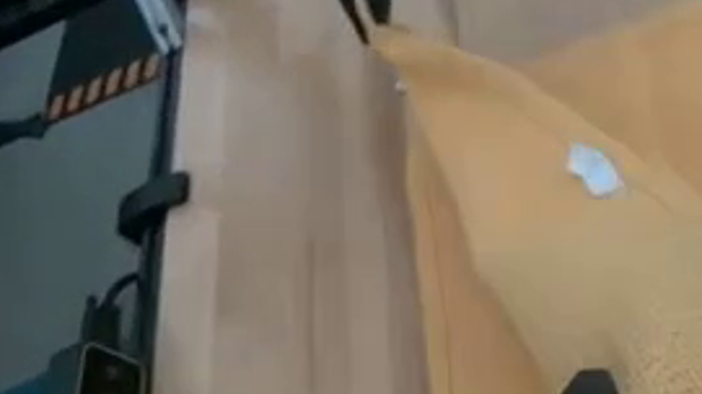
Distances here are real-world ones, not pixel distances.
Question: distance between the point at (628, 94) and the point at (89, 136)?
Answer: 2066 millimeters

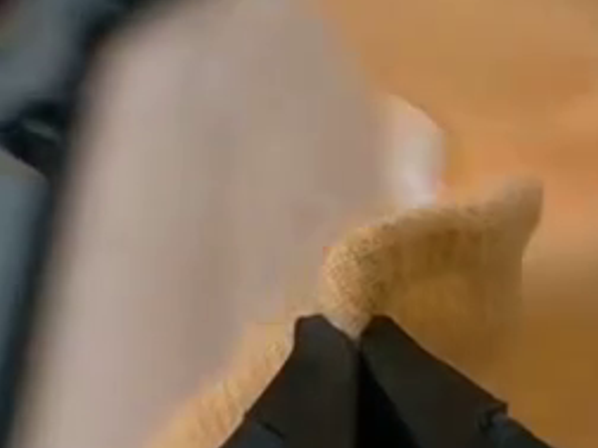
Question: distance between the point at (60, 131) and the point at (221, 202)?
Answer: 219 millimeters

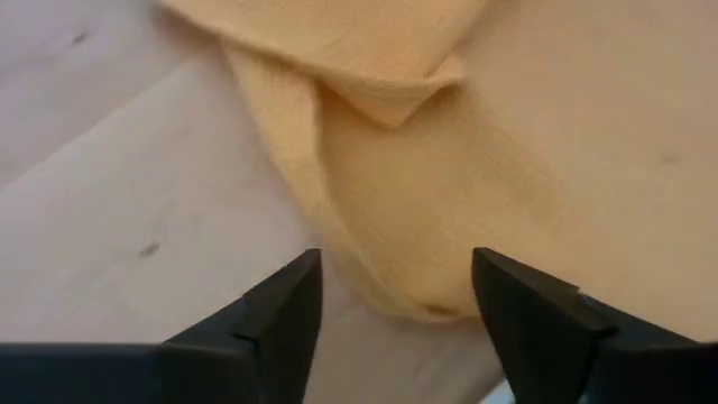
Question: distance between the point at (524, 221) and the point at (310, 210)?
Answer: 83 millimeters

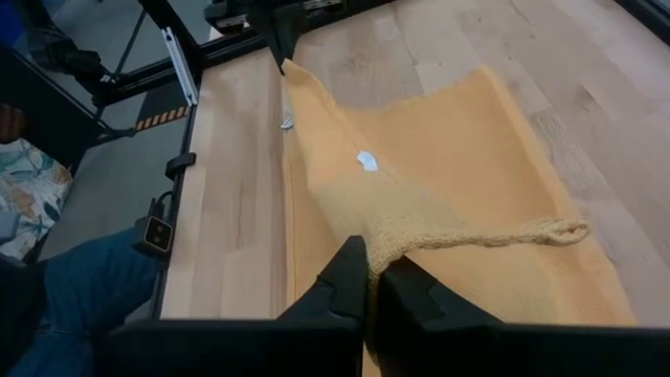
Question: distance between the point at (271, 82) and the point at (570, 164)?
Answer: 499 millimeters

